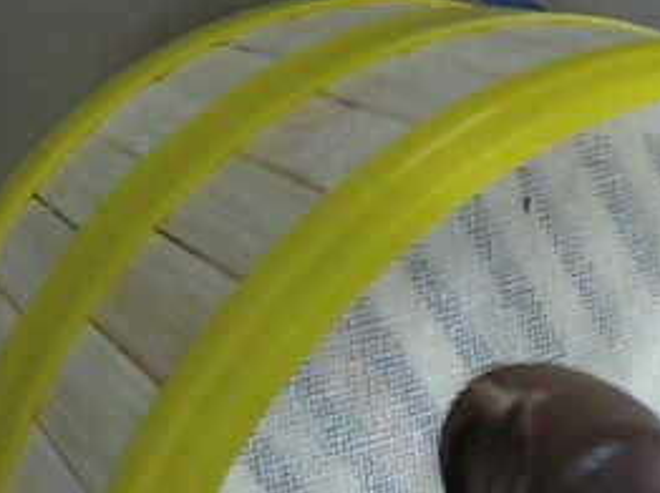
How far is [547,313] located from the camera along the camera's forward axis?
22.3 centimetres

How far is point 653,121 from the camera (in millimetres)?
219

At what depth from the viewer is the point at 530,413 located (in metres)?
0.14

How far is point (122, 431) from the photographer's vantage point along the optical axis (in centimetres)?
16.7

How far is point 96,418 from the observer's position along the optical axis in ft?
0.57

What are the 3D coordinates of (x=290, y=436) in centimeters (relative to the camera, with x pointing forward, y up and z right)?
(20.2, -3.2, -0.6)

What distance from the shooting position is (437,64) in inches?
7.60

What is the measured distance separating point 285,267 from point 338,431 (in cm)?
5.5

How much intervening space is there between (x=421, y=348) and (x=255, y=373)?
2.29 inches

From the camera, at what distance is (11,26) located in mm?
248

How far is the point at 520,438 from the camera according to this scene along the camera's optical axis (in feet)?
0.46

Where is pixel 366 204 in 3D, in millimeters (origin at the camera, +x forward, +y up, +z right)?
(162, 6, 5)

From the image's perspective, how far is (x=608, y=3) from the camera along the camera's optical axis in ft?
1.05

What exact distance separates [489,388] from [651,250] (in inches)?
3.80

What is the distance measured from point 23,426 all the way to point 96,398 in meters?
0.02

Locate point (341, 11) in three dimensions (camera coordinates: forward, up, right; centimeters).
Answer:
(25.7, 5.2, 0.3)

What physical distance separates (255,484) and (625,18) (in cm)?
18.9

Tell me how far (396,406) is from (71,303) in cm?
6.0
